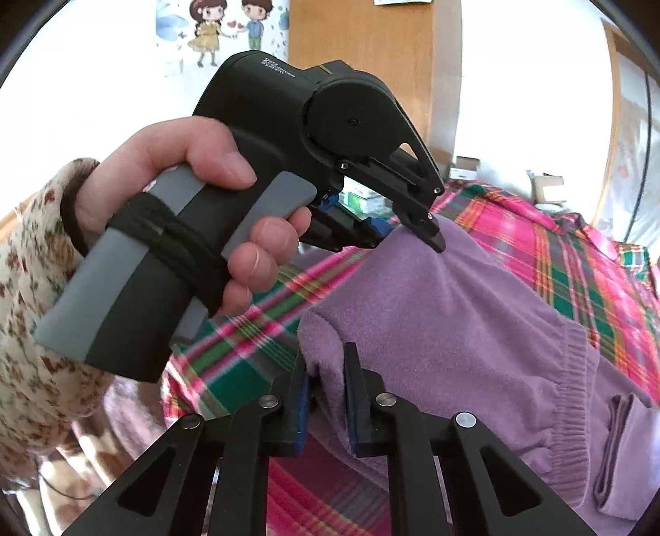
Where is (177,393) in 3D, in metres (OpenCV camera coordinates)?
(-0.100, 0.080, 0.132)

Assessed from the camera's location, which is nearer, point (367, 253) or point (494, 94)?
point (367, 253)

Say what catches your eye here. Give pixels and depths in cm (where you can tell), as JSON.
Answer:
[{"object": "ribbed waistband", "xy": [576, 372]}, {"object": "floral sleeve", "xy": [31, 331]}, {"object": "purple fleece garment", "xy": [455, 314], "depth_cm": 13.1}]

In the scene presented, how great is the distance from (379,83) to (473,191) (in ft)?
1.616

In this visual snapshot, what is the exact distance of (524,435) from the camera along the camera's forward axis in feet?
0.245

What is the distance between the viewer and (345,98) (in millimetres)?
84

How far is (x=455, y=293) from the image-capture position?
0.467 ft

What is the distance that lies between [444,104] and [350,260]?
112.2 cm

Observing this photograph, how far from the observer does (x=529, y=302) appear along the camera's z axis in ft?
0.458

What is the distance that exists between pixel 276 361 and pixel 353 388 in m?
0.090

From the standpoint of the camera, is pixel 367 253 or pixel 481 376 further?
pixel 367 253

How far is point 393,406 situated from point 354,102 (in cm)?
10.9

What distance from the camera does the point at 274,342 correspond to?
0.170 m

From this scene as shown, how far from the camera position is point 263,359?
158 mm

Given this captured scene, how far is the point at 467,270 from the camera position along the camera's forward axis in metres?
0.155

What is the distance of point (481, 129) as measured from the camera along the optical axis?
1.116 meters

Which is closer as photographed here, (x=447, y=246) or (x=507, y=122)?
(x=447, y=246)

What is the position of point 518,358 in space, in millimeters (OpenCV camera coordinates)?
(107, 49, 109)
